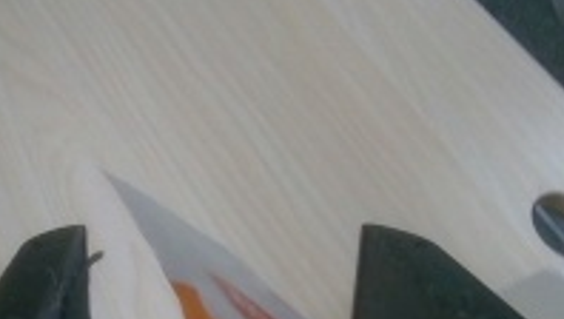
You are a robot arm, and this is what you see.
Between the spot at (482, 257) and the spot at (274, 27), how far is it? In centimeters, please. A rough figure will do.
Around 21 centimeters
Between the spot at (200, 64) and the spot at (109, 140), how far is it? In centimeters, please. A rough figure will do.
Around 9 centimeters
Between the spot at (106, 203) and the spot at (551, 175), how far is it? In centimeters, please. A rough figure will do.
Around 29 centimeters
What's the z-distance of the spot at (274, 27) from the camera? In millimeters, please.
Around 460 millimeters
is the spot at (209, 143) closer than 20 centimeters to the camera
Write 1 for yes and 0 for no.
0
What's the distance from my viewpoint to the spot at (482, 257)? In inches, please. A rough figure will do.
Around 15 inches
